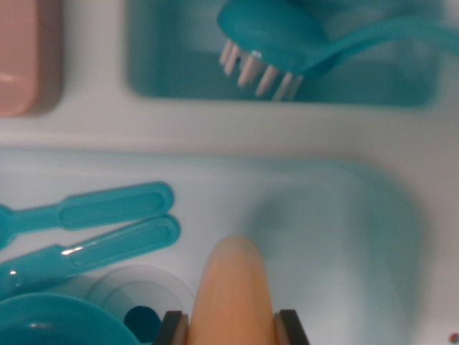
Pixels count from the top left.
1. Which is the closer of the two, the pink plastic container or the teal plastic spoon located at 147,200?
The pink plastic container
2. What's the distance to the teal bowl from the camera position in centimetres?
19.6 cm
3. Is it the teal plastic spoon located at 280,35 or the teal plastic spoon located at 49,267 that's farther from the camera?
The teal plastic spoon located at 49,267
